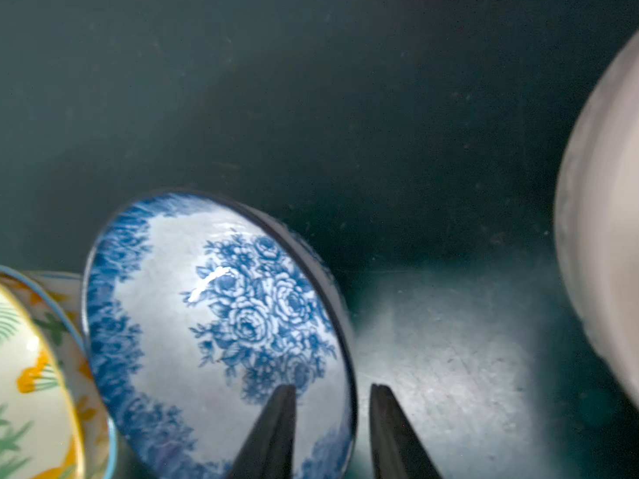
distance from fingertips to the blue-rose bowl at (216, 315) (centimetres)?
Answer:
6.2
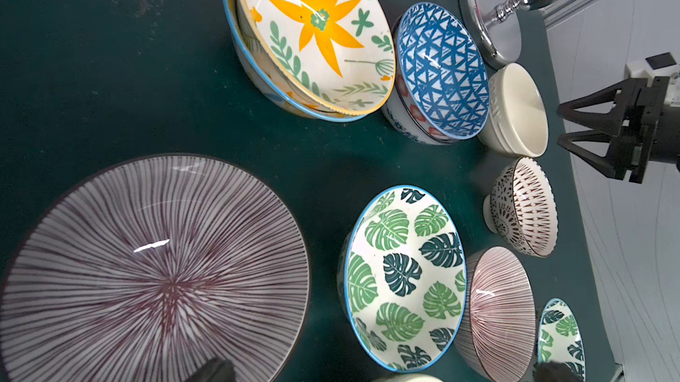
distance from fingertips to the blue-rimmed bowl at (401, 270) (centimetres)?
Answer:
18.1
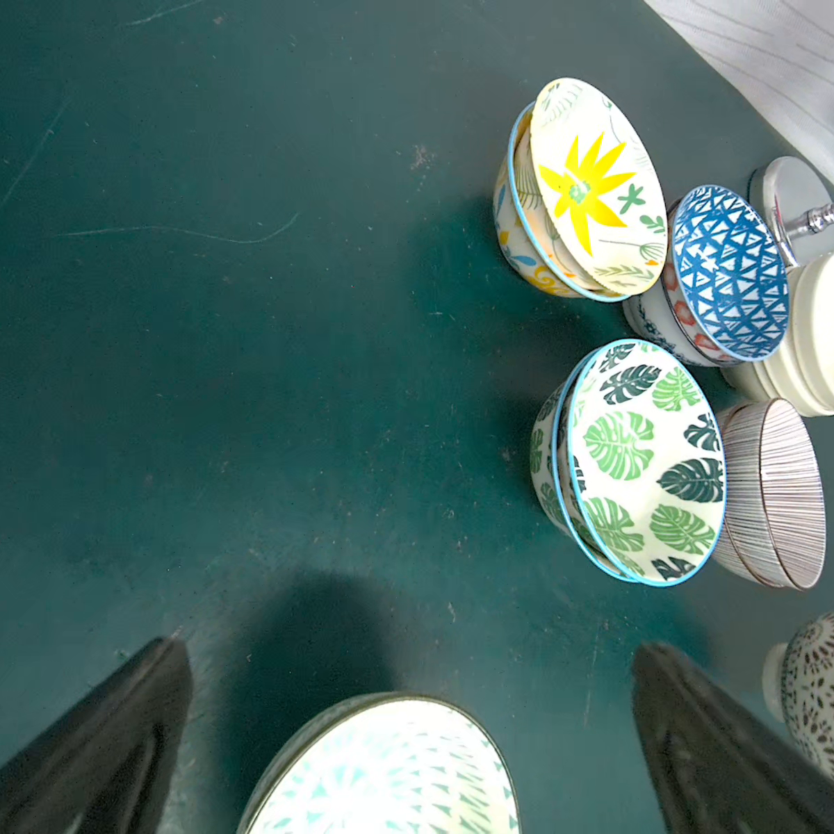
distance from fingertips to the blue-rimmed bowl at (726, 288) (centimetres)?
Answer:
38.2
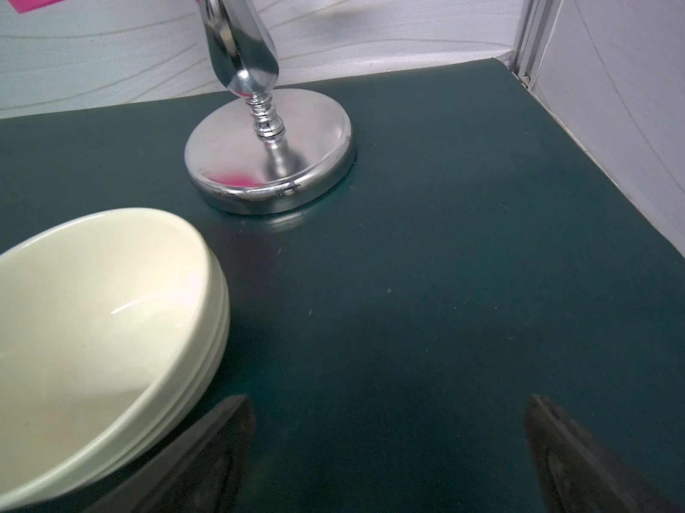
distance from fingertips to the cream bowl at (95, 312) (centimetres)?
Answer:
16.9
